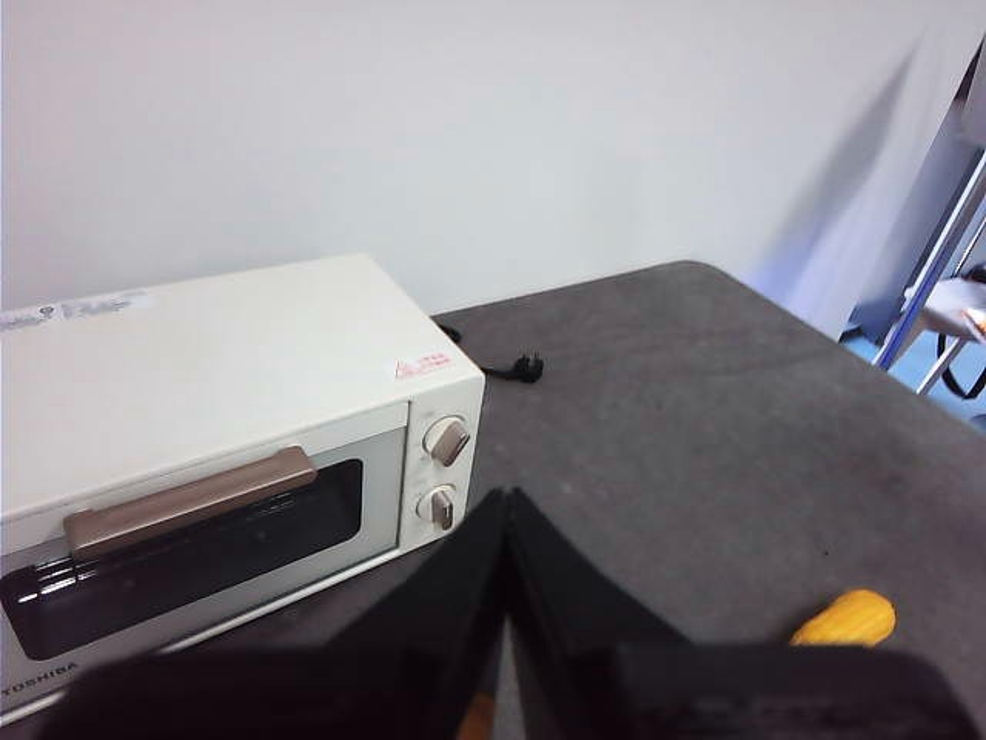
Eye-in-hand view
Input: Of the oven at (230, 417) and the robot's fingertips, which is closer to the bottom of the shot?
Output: The robot's fingertips.
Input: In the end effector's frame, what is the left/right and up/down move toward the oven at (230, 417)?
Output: Left 17.5 cm / down 11.2 cm.
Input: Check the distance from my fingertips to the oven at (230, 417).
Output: 36.7 cm.
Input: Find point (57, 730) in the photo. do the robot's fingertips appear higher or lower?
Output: Higher.
